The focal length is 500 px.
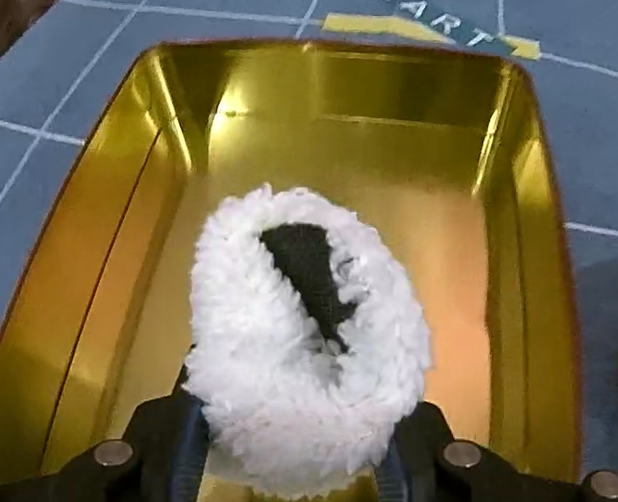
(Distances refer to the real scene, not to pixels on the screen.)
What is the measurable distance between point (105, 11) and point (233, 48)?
0.17 metres

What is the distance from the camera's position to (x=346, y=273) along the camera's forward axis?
0.349 feet

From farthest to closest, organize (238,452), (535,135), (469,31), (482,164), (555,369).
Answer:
(469,31) → (482,164) → (535,135) → (555,369) → (238,452)

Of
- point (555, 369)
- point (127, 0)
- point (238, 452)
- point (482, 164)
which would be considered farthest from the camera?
point (127, 0)

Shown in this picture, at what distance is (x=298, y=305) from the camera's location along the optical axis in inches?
4.37

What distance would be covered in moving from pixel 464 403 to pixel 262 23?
0.820 feet

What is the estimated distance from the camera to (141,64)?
0.20m

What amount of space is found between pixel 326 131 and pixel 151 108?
85 mm

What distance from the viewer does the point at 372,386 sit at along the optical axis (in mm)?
100

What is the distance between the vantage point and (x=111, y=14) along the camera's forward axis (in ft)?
1.00

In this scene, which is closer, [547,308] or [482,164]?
[547,308]

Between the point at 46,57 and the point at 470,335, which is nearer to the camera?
the point at 470,335

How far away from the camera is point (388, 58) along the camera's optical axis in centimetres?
20.3

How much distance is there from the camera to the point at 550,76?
0.829 ft

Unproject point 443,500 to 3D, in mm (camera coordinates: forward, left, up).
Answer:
(74, -23, -42)

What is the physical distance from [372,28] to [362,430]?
25.4 cm

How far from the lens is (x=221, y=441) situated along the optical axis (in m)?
0.10

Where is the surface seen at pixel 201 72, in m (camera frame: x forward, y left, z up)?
(0.219, 0.050, 0.084)

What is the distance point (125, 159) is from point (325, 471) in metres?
0.16

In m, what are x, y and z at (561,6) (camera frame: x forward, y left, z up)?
(0.290, -0.182, 0.170)

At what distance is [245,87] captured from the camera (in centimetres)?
22.7

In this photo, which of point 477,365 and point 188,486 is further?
point 477,365

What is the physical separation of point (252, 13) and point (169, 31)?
56 millimetres
